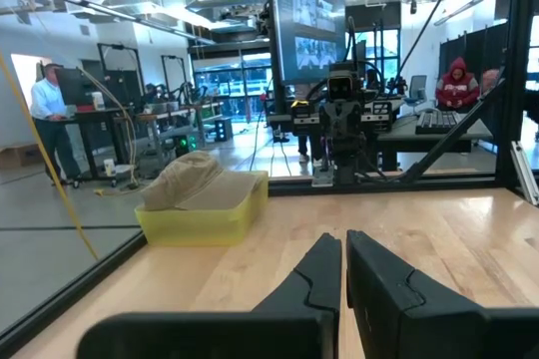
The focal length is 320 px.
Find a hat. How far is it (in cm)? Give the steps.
Position in the image: (193, 185)
Edges: (154, 180), (259, 180)
Span in the image = 259 - 154 = 105 px
Real span ≈ 18.7 cm
Distance from the camera = focal length * real span / span in the image = 320 * 18.7 / 105 = 57.0 cm
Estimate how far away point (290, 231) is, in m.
0.583
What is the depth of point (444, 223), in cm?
57.2
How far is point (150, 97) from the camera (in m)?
4.616
